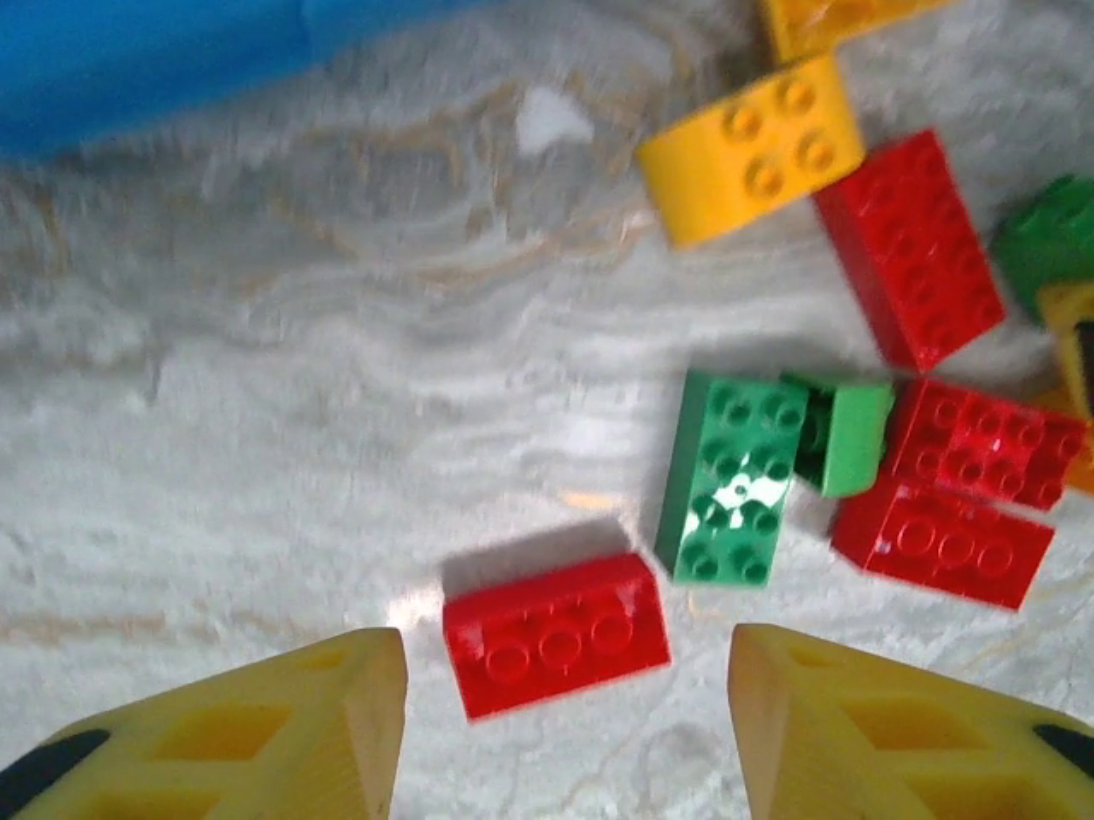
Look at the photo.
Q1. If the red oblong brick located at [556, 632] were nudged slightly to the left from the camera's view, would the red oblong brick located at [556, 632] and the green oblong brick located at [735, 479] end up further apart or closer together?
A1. further apart

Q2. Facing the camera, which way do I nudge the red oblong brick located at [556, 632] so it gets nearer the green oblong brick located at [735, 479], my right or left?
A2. left

